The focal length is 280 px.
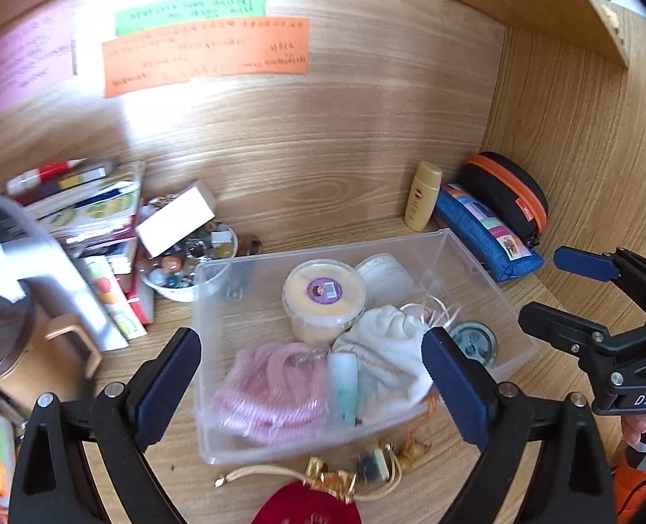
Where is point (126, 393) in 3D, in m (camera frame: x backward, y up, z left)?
(-0.063, -0.040, 0.058)

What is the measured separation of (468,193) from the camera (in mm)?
376

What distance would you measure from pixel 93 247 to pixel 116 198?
0.045 m

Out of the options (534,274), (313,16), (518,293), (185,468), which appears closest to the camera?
(185,468)

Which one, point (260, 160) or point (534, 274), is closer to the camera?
point (260, 160)

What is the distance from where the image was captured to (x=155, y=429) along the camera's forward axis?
0.202 ft

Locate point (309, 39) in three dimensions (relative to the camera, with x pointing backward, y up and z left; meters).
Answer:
(-0.222, 0.225, 0.011)

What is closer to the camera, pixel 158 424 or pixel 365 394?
pixel 158 424

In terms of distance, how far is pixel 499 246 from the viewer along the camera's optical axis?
30.5 centimetres

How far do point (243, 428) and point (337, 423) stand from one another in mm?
53

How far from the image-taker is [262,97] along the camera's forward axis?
251mm

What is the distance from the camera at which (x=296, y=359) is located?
0.219 m

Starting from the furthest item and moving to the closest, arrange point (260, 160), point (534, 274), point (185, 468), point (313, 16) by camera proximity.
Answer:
point (534, 274) → point (260, 160) → point (313, 16) → point (185, 468)

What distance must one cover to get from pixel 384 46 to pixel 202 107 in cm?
21.5

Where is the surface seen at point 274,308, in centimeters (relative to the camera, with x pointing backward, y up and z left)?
(-28.8, -4.8, 5.0)

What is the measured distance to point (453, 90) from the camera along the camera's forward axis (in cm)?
32.0

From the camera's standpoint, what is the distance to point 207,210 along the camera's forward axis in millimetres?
233

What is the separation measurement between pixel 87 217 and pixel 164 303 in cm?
14.3

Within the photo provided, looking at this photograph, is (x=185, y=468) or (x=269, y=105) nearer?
(x=185, y=468)

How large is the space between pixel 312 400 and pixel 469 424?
100 mm

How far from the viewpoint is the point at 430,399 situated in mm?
154

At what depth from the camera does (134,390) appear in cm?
6.4

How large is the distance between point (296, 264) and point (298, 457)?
6.55 inches
